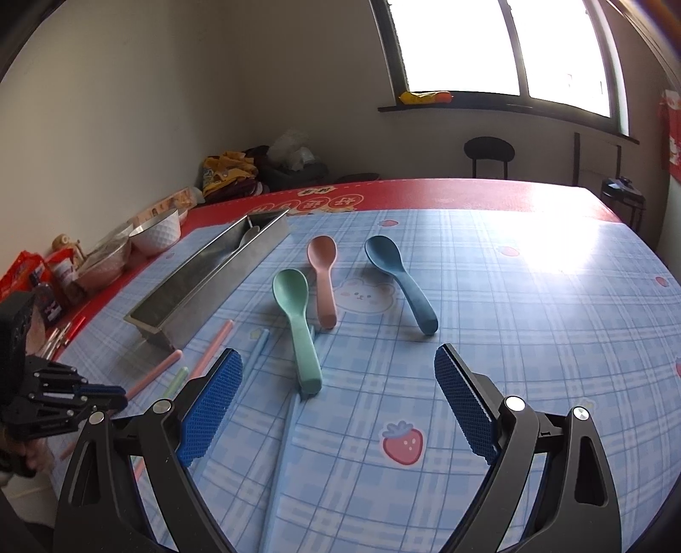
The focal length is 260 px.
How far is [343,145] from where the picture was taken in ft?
3.997

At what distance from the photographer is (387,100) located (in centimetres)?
102.1

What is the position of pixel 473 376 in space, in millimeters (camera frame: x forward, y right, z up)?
(80, 49, -33)

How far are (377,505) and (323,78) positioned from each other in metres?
1.483

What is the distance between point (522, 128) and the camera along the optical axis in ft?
2.790

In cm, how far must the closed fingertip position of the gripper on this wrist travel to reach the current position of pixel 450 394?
5.9

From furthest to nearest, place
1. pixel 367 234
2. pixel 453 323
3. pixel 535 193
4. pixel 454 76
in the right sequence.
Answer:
pixel 454 76 → pixel 535 193 → pixel 367 234 → pixel 453 323

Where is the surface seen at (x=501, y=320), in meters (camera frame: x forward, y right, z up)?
(0.188, 0.139, -0.032)

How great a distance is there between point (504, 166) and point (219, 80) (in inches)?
59.40

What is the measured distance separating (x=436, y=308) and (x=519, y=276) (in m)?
0.107

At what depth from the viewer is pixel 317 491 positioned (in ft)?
0.379

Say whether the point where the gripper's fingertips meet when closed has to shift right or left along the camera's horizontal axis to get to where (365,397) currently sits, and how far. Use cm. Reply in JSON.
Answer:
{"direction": "right", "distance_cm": 1.9}

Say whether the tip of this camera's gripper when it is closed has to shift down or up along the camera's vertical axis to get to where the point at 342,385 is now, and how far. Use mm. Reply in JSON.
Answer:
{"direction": "down", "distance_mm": 37}

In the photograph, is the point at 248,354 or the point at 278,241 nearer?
the point at 248,354

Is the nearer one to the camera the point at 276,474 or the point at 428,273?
the point at 276,474

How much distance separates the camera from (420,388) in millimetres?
161

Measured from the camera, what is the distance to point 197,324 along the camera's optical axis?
0.843 feet

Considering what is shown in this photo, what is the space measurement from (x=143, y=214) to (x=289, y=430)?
88.9cm

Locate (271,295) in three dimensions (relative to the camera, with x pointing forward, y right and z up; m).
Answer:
(0.289, -0.072, -0.014)

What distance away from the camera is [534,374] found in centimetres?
13.9

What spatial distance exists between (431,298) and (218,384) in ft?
0.650

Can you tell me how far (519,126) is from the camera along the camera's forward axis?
33.53 inches

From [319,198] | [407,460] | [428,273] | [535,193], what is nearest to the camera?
[407,460]

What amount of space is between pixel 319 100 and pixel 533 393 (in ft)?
4.664

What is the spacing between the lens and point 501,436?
0.181 feet

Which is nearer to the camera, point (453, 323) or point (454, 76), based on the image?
point (453, 323)

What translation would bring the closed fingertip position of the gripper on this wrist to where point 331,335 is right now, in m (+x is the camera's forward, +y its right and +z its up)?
(0.092, -0.005, -0.008)
